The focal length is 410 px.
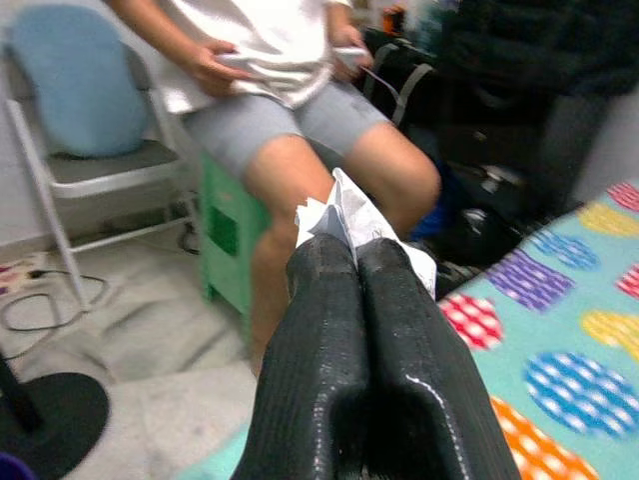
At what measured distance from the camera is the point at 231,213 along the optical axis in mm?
1005

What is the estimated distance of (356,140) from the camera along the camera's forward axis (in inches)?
33.82

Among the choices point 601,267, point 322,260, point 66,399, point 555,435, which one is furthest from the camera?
point 66,399

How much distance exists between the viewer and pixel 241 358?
109.3 centimetres

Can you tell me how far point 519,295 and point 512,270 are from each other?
6.7 centimetres

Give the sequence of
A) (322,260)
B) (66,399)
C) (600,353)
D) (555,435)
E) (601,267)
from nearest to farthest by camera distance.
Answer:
1. (322,260)
2. (555,435)
3. (600,353)
4. (601,267)
5. (66,399)

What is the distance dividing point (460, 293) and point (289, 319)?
2.079 feet

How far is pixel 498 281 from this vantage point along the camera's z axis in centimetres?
68.7

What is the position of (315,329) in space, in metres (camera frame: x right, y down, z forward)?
(-0.001, 0.014, 0.060)

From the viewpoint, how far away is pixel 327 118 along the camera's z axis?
86.8 cm

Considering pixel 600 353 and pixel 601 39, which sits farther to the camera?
pixel 601 39

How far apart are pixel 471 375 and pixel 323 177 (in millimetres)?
696

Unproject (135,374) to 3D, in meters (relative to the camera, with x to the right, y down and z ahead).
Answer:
(-0.468, 0.345, 1.034)

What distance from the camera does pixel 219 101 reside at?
789mm

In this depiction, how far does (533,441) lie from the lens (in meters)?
0.444

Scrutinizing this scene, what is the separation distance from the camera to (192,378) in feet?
3.388

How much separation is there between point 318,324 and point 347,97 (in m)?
0.886

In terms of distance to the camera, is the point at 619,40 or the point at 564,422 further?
the point at 619,40

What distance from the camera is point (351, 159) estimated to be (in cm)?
86.7

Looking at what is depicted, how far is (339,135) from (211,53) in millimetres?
296

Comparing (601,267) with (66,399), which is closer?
(601,267)

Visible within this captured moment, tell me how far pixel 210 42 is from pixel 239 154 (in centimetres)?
20.7

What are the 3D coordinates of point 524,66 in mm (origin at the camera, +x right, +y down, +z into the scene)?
(479, -401, 948)
